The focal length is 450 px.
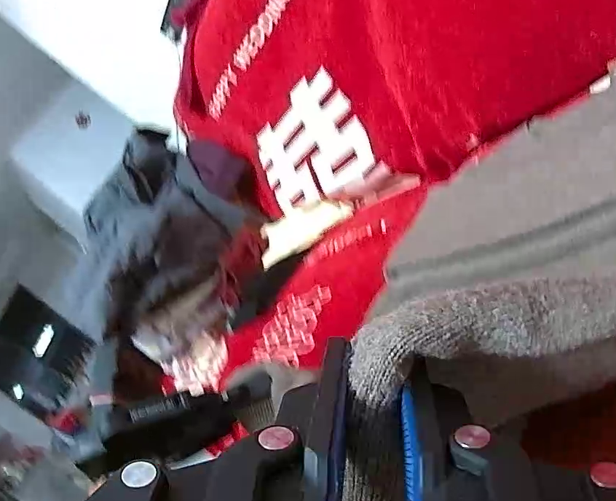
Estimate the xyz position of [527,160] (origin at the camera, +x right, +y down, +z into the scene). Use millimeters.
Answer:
(200, -83, 372)

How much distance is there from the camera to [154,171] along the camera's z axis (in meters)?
1.079

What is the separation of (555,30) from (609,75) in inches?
3.08

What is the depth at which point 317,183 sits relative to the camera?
33.65 inches

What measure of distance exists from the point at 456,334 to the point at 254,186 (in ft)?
3.182

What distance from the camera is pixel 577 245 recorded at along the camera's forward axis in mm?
246

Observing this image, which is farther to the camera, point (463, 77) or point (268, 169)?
point (268, 169)

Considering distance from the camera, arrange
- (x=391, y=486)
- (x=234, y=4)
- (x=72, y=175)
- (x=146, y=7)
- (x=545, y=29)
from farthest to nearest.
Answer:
1. (x=72, y=175)
2. (x=146, y=7)
3. (x=234, y=4)
4. (x=545, y=29)
5. (x=391, y=486)

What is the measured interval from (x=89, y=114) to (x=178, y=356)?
270.4cm

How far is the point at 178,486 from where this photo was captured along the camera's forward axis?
78mm

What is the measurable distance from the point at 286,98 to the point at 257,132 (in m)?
0.156

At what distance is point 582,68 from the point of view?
15.19 inches

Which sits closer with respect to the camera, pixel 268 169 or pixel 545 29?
pixel 545 29

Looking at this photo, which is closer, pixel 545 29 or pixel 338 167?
pixel 545 29

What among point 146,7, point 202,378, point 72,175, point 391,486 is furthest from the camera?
point 72,175

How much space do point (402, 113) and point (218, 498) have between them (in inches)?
24.57

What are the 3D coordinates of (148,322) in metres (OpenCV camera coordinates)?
(-0.344, 0.152, 0.912)

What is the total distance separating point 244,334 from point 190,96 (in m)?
0.585

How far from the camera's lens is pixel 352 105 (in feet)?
2.279

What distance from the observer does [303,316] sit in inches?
26.46

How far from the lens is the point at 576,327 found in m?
0.107

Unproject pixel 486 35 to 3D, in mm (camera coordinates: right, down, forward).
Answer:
(191, -240, 429)

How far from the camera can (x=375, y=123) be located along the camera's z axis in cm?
67.6
